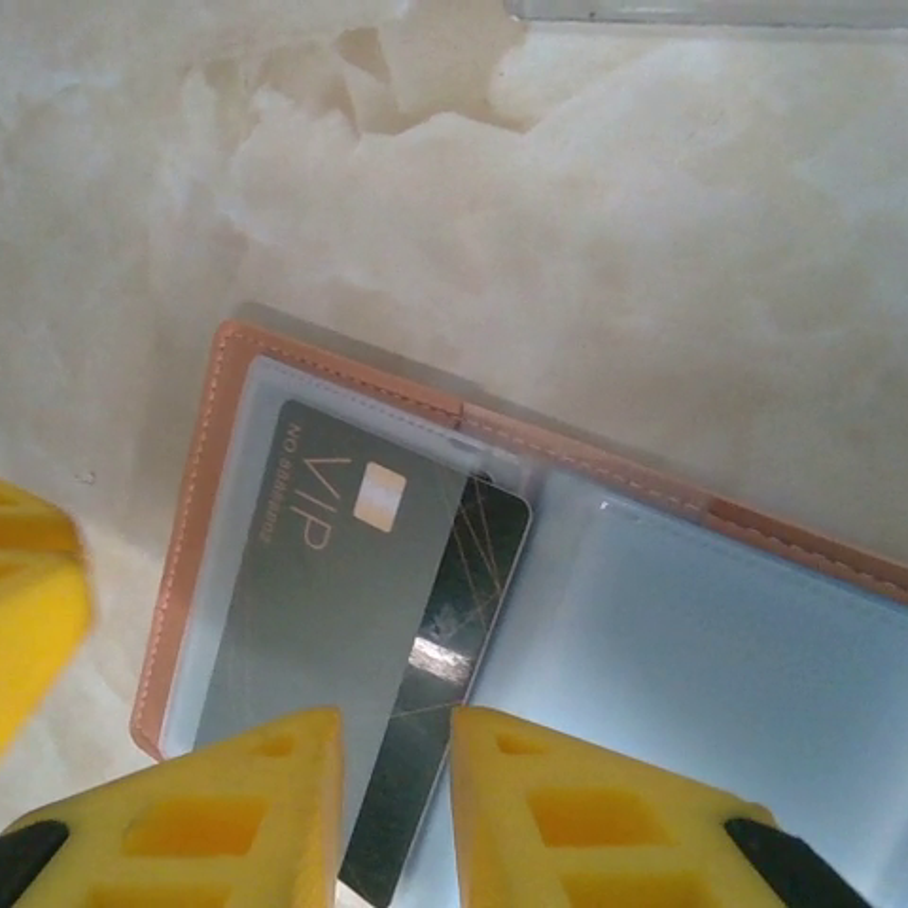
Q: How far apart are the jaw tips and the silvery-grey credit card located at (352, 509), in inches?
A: The fingertips are 2.2 in from the silvery-grey credit card located at (352, 509).
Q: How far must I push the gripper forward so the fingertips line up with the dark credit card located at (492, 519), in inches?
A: Around 1.6 in forward.
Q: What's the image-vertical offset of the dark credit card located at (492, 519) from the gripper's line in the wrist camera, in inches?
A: Just 0.4 in up.
